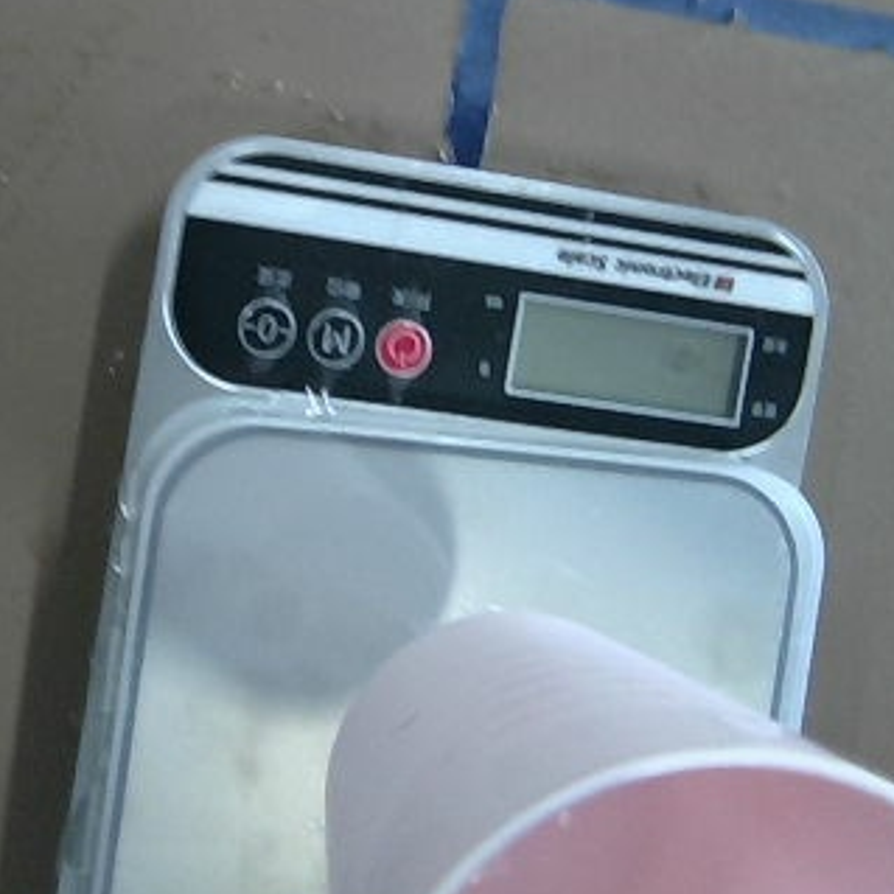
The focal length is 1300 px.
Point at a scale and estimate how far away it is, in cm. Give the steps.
Location: (441, 390)
Edges: (114, 547), (809, 656)
Span in pixels = sqrt((809 - 114)^2 + (656 - 547)^2) = 703 px
Real span: about 14.8 cm
Depth = focal length * real span / span in pixels = 1300 * 14.8 / 703 = 27.4 cm
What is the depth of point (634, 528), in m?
0.27
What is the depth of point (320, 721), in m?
0.26
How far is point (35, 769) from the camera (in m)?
0.28
